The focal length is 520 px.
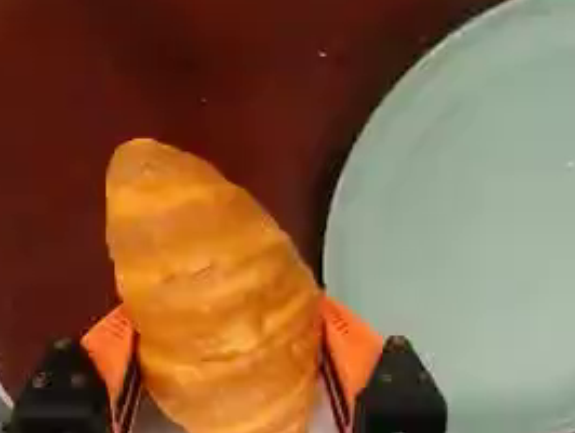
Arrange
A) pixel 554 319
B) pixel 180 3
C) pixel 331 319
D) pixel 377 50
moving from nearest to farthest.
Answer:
pixel 331 319 → pixel 180 3 → pixel 377 50 → pixel 554 319

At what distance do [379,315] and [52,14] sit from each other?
0.228 m

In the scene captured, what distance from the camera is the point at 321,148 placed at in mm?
270

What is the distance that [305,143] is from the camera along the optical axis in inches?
10.55

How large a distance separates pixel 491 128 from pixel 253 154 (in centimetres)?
12.2

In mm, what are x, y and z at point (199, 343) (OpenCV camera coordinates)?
(-26, 38, 152)

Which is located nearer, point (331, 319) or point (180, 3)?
point (331, 319)

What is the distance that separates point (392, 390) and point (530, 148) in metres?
0.197

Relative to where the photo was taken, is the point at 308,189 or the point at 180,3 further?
the point at 308,189

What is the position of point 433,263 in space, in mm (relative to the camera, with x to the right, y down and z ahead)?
(80, 26, 296)

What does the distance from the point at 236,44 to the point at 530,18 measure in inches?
5.40

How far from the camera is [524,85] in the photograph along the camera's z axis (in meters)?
0.273

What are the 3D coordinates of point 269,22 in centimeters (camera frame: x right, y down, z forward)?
(-0.9, -9.1, 24.8)

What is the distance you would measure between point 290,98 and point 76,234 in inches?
5.11

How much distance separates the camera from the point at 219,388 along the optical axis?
158mm

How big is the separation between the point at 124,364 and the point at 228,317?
3.5 centimetres

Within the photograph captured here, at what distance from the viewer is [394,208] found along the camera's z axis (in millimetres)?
281

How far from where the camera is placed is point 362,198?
0.271 meters

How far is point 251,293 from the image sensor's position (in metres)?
0.152

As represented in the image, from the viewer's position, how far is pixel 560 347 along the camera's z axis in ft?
1.077

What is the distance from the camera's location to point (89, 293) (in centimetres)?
26.9

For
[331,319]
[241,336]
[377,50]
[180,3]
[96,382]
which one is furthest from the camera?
[377,50]

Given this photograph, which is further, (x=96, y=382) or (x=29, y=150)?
(x=29, y=150)
